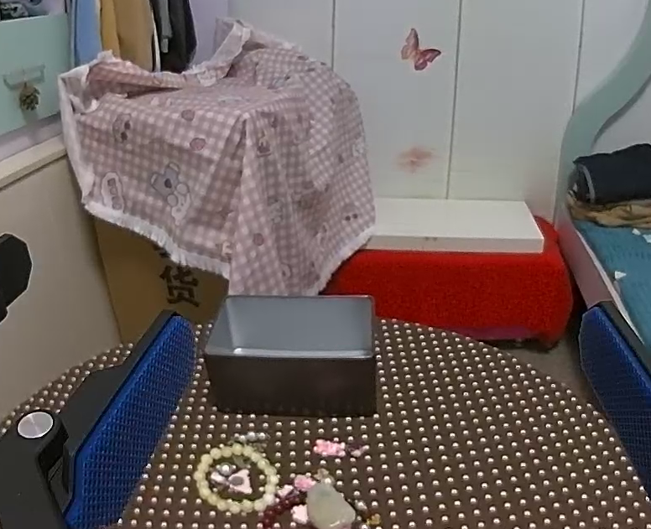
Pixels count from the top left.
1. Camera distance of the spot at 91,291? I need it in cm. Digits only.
118.0
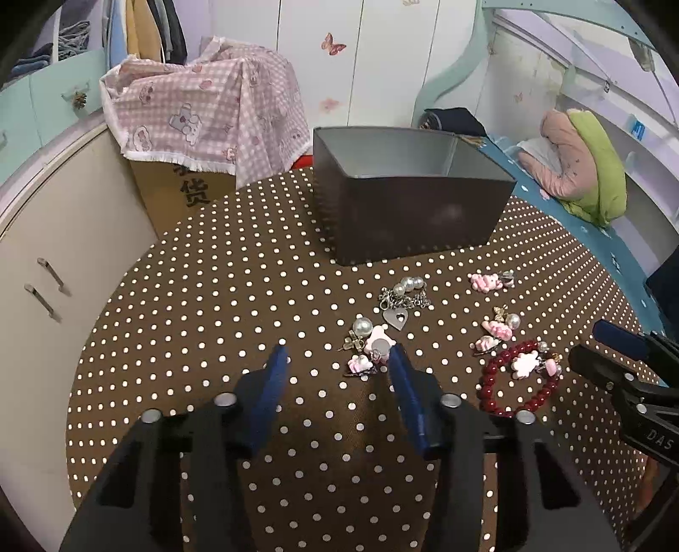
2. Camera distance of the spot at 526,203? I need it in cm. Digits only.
27.7
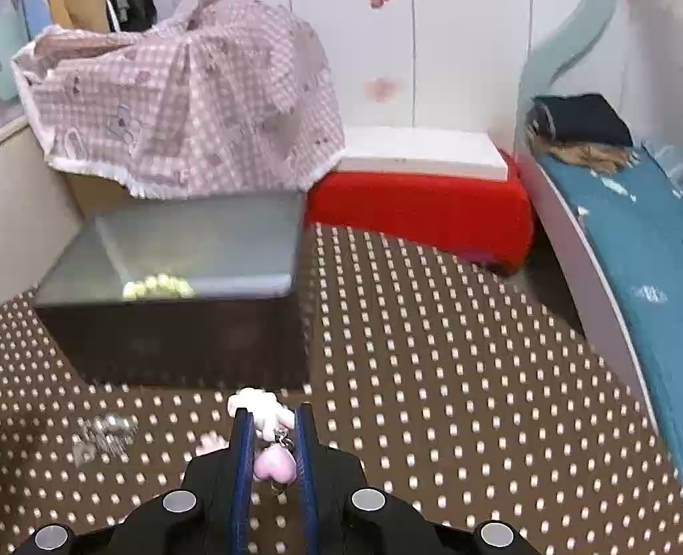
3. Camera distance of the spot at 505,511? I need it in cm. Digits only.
15.4
